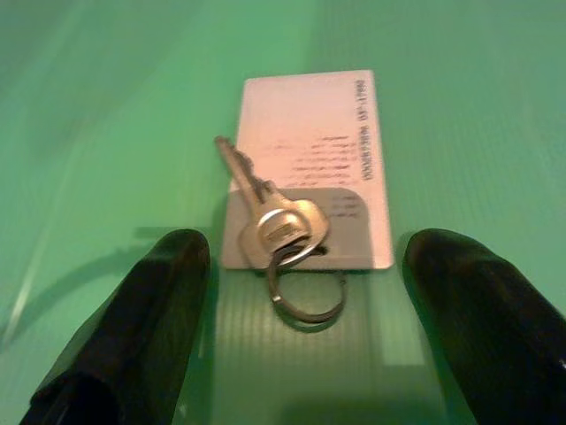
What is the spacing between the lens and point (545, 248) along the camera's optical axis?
10.4cm

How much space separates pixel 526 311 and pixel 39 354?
0.123 meters

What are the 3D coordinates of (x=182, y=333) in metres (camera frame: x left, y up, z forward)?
(0.022, -0.026, 0.078)

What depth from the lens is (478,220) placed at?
4.23 inches

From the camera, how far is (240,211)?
111mm

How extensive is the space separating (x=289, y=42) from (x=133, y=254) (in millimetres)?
101

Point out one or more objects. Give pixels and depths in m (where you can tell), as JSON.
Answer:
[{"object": "keys", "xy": [270, 208], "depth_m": 0.106}, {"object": "white card", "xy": [310, 134], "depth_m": 0.121}, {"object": "ring", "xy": [305, 287]}]

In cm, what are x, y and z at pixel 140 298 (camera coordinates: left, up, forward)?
(2.7, -1.6, 6.8)

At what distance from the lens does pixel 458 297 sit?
3.00 inches

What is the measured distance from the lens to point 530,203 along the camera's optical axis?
11.0 cm

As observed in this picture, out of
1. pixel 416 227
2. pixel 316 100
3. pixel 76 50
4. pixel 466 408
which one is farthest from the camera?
pixel 76 50

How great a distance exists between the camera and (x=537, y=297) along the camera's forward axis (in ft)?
0.213

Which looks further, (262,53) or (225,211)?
(262,53)

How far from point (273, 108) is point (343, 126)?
0.083 feet

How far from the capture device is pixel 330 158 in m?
0.116

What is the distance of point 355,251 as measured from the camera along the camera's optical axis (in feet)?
0.333

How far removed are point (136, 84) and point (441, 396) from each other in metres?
0.150

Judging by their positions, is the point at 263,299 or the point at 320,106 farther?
the point at 320,106
